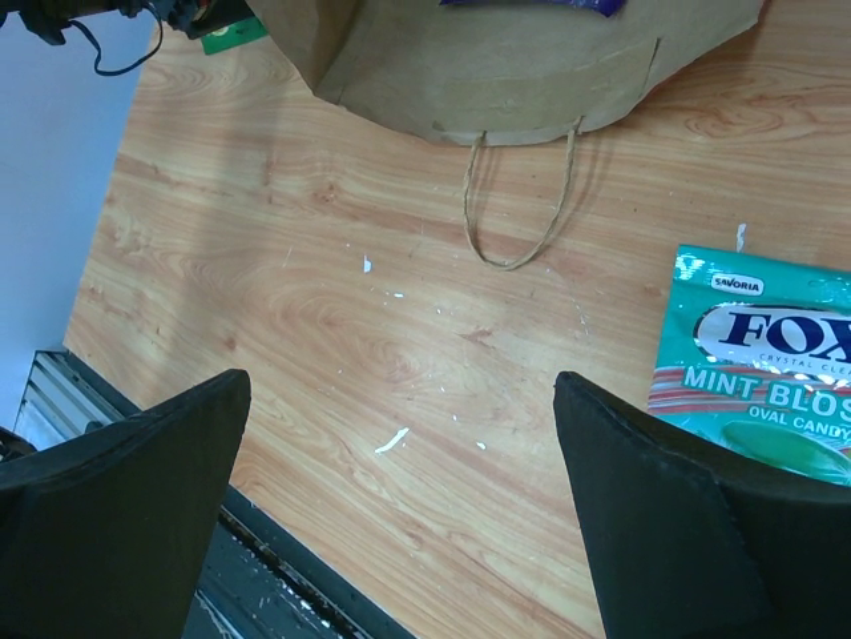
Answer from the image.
Is the paper bag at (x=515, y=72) leftwards compared to the claw? -> no
Report fingertip-to-green packet range. Answer in millimetres. Digits only. -> 184
How far must I push the gripper forward so the fingertips line up with the paper bag (millimetres)? Digits only. -> 277
